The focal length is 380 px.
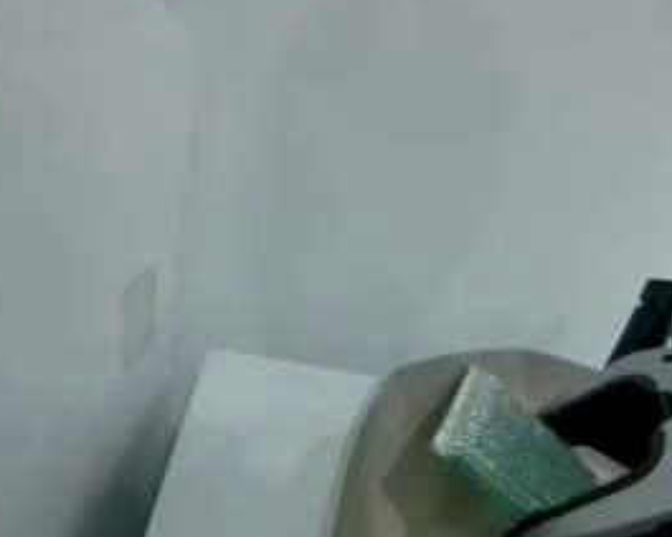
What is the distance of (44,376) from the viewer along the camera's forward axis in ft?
0.472

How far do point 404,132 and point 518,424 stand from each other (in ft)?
0.796

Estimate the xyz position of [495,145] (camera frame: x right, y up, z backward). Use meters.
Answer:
(0.135, 0.113, -0.335)

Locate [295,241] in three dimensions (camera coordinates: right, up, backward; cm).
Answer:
(-3.3, 2.2, -32.7)

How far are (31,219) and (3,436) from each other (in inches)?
3.35

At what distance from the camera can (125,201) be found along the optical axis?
21.5 cm

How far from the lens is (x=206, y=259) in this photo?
12.52 inches

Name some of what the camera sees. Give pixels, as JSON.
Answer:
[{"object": "thin pan wall", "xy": [361, 525]}]

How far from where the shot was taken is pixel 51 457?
0.476ft

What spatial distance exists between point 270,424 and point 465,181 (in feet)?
0.844

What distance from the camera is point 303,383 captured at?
0.302 metres

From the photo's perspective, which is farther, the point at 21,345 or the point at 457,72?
the point at 457,72

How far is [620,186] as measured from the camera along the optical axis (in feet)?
1.168

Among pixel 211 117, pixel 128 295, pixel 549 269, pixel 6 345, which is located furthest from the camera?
pixel 549 269

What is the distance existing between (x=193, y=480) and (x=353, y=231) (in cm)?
22.8

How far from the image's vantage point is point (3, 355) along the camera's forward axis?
11.8 cm

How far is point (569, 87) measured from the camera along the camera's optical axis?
1.097 feet

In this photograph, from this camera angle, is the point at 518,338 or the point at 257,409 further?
the point at 518,338
